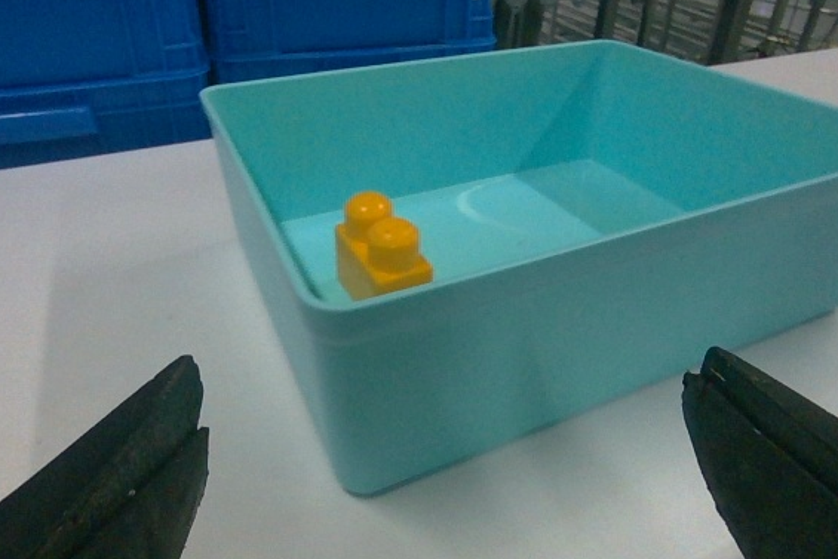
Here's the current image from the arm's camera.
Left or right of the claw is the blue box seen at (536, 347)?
Right.
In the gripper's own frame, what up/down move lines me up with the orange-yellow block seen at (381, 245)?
Down by 8.2 centimeters.
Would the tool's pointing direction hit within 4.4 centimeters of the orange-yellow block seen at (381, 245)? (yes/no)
No.
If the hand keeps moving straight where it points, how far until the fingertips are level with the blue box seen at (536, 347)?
9.2 centimeters.
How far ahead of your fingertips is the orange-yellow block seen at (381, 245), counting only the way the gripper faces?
16.5 centimeters.
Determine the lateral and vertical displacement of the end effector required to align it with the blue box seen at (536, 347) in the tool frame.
Right by 4.2 centimeters / down by 8.1 centimeters.
